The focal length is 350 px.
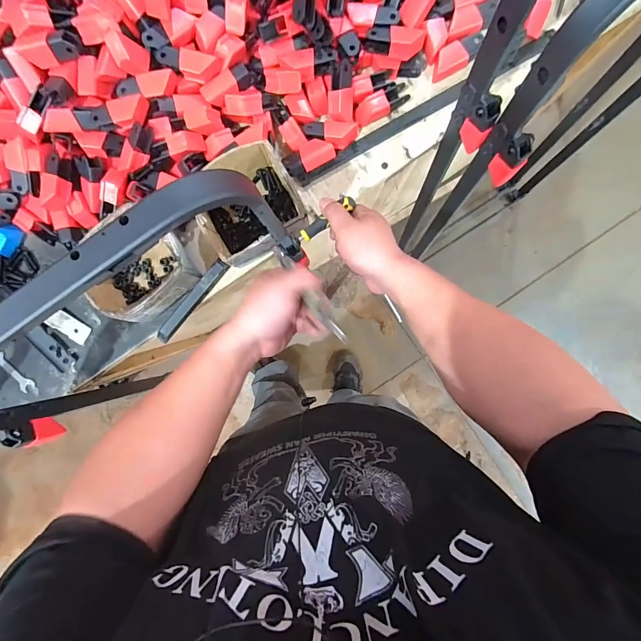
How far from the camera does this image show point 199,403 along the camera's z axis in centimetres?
35.0

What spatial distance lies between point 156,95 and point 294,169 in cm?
22.7

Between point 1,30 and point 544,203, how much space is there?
1584mm

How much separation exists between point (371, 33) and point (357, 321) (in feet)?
3.080

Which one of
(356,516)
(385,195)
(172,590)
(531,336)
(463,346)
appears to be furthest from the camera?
(385,195)

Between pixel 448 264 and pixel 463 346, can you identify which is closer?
pixel 463 346

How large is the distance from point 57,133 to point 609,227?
1.808 meters

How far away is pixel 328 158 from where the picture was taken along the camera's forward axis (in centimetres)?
57.8

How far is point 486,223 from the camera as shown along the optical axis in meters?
1.399

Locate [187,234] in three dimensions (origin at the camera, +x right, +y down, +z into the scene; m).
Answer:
(-0.226, -0.146, 0.602)

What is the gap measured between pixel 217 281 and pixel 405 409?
0.510 meters

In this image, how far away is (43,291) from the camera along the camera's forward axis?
0.975 feet

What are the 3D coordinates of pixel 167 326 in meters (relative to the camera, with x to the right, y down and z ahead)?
(-0.261, 0.012, 0.598)

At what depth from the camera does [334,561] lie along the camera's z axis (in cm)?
24.8

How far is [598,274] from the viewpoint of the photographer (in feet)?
4.573

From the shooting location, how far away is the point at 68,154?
574 millimetres

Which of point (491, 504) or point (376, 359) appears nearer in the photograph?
point (491, 504)

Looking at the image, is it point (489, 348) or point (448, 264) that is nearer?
point (489, 348)

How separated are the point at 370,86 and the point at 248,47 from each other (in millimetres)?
201

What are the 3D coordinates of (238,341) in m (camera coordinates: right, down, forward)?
(-0.087, 0.023, 0.374)

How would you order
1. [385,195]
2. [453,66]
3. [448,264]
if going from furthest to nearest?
1. [448,264]
2. [385,195]
3. [453,66]

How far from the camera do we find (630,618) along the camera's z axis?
6.33 inches

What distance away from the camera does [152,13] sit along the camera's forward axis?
50.4 centimetres
